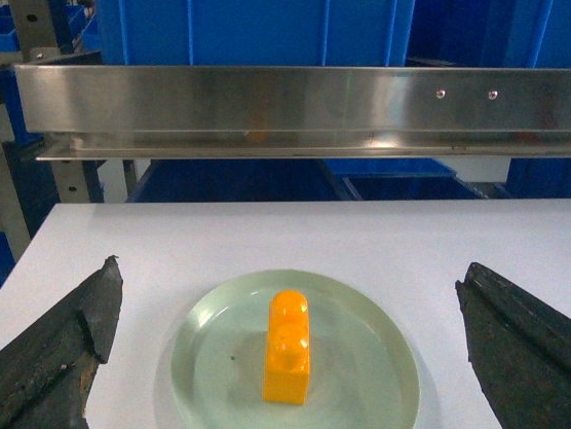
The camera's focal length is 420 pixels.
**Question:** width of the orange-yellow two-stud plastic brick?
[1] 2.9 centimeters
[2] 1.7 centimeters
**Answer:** [1]

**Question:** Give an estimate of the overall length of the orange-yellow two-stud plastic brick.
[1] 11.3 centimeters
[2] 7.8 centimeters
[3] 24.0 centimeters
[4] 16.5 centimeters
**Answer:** [2]

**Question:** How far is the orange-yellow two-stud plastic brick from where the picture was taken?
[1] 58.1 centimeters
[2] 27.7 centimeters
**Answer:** [2]

